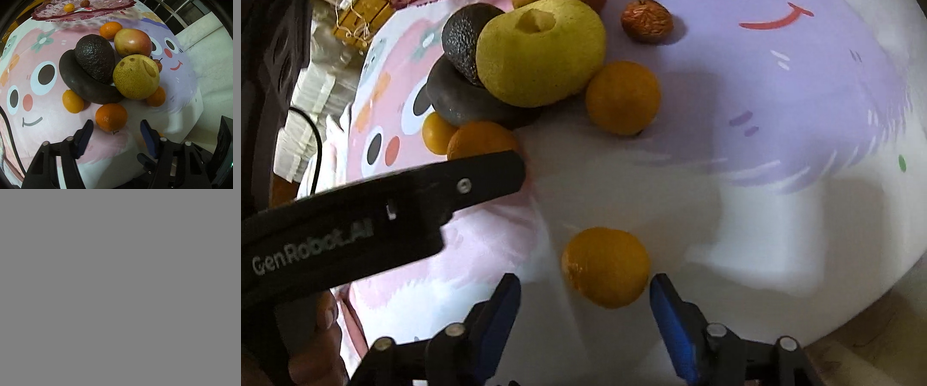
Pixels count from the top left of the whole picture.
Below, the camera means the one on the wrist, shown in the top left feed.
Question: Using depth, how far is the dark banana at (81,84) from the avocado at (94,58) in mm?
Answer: Between the dark banana at (81,84) and the avocado at (94,58), the distance is 38 mm.

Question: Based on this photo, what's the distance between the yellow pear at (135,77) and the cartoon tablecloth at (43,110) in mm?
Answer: From the yellow pear at (135,77) to the cartoon tablecloth at (43,110) it is 161 mm.

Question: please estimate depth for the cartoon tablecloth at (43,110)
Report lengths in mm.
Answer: The depth of the cartoon tablecloth at (43,110) is 122 mm.

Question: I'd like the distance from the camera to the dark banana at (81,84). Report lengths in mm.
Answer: The camera's distance to the dark banana at (81,84) comes out to 110 mm.

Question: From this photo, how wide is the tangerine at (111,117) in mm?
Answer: The real-world width of the tangerine at (111,117) is close to 43 mm.

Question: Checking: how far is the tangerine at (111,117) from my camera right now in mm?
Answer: The camera's distance to the tangerine at (111,117) comes out to 110 mm.

